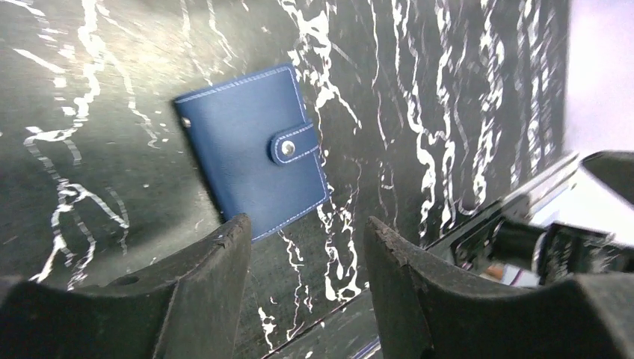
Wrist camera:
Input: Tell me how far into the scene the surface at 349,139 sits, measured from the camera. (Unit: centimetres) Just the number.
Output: 27.8
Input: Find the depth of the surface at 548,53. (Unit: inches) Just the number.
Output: 18.8
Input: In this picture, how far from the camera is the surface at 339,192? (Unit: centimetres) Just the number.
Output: 28.1
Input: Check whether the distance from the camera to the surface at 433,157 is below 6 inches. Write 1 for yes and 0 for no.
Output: 0
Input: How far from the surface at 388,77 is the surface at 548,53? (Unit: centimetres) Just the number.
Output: 35.2
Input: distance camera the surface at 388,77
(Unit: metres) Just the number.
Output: 0.294
